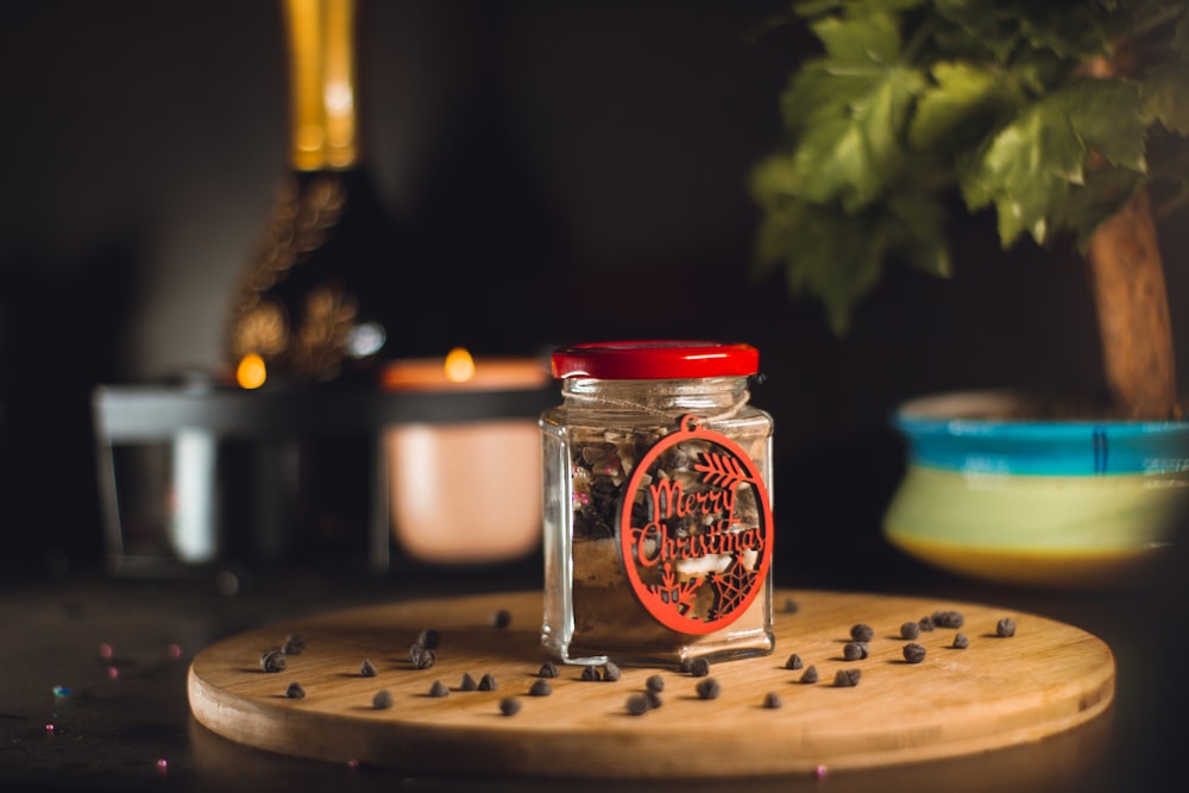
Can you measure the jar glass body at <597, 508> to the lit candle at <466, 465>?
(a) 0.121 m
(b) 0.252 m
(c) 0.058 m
(b)

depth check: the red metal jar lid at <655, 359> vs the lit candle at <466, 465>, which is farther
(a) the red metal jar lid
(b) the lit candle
(b)

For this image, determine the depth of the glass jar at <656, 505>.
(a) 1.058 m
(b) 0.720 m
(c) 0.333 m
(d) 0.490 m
(b)

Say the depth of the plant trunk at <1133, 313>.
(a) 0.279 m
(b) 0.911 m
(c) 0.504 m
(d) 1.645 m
(b)

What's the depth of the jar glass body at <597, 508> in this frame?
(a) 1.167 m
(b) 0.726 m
(b)

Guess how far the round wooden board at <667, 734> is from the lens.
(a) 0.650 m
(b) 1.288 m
(a)

